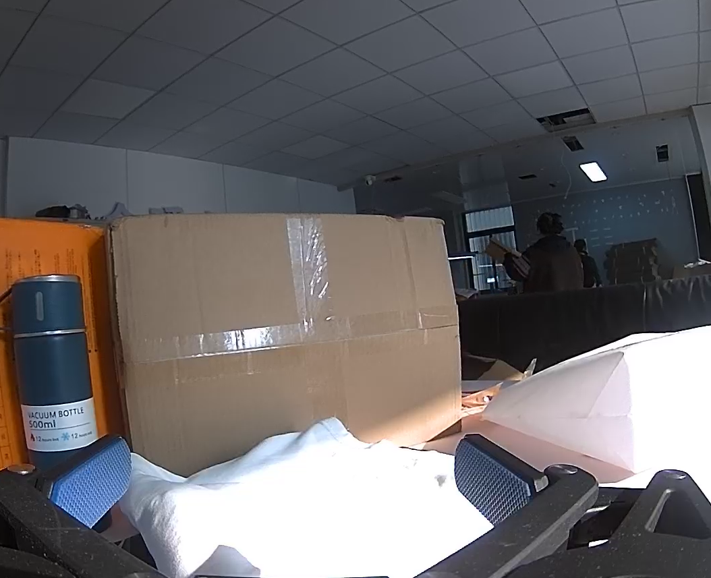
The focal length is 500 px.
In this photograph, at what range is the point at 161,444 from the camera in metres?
0.429

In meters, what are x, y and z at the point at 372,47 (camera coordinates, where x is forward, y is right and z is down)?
(3.213, 0.159, -1.671)

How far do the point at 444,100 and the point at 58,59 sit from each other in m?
3.116

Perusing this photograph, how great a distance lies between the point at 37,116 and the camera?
10.516 ft

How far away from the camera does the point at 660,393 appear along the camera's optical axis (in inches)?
14.31

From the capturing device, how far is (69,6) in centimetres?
208.7

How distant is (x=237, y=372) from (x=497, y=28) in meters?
3.316

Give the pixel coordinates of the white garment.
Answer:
(306, 497)

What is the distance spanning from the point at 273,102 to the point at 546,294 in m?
3.028

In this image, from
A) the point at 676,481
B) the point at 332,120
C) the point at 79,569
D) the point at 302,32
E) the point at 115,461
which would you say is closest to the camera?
the point at 79,569

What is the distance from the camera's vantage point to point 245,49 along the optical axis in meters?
3.014

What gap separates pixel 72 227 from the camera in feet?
1.462

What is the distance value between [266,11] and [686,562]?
3.104 meters

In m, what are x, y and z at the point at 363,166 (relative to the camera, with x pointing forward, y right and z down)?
(5.967, 0.120, -1.470)

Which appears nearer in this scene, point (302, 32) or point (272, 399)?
point (272, 399)

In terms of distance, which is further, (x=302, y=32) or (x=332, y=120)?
(x=332, y=120)

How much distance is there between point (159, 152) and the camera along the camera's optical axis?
15.043 ft

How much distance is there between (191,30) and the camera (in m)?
2.670
